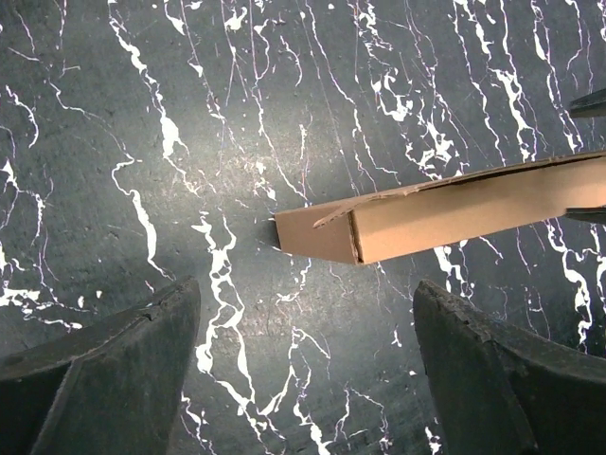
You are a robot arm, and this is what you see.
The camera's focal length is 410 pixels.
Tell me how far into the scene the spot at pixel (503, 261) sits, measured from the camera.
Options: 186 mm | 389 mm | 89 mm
389 mm
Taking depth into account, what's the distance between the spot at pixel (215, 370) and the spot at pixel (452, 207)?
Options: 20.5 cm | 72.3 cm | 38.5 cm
20.5 cm
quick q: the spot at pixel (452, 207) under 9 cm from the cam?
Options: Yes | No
No
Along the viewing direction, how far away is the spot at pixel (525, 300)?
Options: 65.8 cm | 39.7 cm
39.7 cm
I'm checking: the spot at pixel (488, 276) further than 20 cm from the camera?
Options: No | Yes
Yes
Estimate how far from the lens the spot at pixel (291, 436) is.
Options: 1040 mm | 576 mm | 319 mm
319 mm
